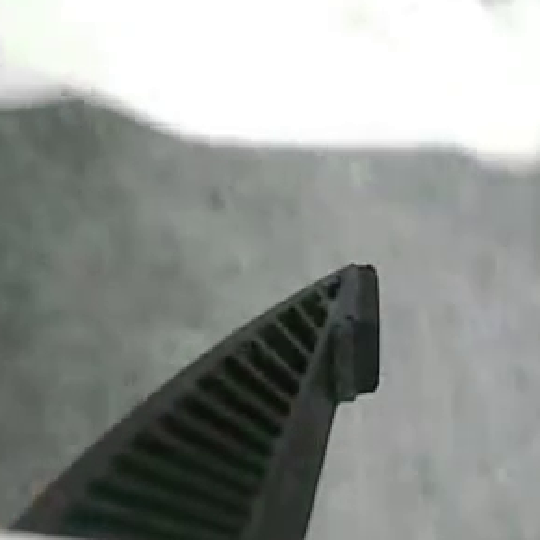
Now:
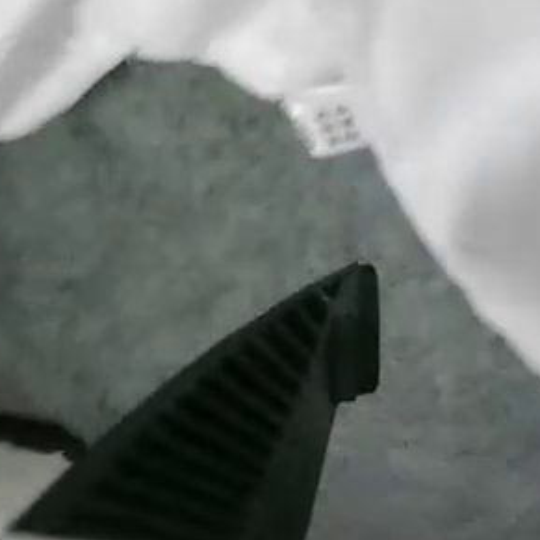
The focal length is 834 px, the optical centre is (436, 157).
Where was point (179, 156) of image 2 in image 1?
hidden
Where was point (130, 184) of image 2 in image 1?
hidden
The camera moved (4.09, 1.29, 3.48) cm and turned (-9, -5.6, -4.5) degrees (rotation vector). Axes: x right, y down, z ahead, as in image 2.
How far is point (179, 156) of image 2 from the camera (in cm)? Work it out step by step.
Match in image 1: hidden, so can't triangulate
Depth by eye ~ 16.9 cm
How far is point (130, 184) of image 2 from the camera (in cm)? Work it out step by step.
Match in image 1: hidden, so can't triangulate
Depth by eye ~ 17.5 cm
